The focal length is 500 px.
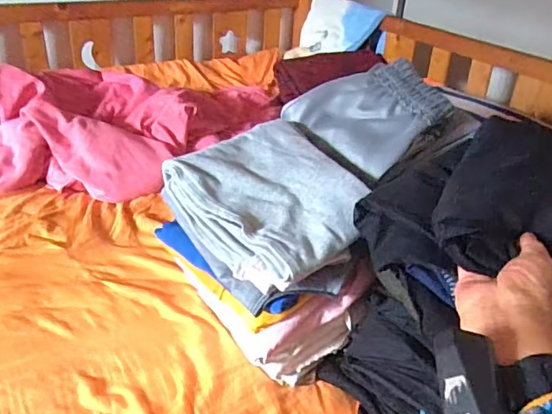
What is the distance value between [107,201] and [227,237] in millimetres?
484

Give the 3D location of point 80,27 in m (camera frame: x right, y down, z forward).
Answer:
(-0.602, -0.551, 1.517)

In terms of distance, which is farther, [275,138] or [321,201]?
[275,138]

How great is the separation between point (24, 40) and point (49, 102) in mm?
618

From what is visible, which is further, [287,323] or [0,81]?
[0,81]

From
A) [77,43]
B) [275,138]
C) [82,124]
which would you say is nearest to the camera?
[275,138]

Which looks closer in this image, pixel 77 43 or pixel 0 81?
pixel 0 81

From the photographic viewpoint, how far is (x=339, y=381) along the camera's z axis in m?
0.61

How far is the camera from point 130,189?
95.1cm

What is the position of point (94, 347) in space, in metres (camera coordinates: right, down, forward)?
(-0.232, 0.180, 0.637)

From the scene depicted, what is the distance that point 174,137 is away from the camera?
104.1 centimetres

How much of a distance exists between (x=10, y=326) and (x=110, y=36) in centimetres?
117.6

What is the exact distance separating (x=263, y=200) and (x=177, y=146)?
0.52 meters

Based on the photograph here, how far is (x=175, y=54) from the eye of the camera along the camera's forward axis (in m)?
1.71

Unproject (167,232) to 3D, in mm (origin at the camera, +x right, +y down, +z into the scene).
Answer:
(-134, 32, 613)

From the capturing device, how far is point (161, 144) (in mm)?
1036

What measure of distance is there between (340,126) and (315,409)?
349mm

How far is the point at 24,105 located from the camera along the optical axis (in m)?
1.05

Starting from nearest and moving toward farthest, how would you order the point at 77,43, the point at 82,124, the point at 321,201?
1. the point at 321,201
2. the point at 82,124
3. the point at 77,43

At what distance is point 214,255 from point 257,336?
4.05 inches

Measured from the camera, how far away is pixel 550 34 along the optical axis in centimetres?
196.1

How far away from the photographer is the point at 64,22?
1.49m

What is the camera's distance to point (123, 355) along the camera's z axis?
2.067 feet
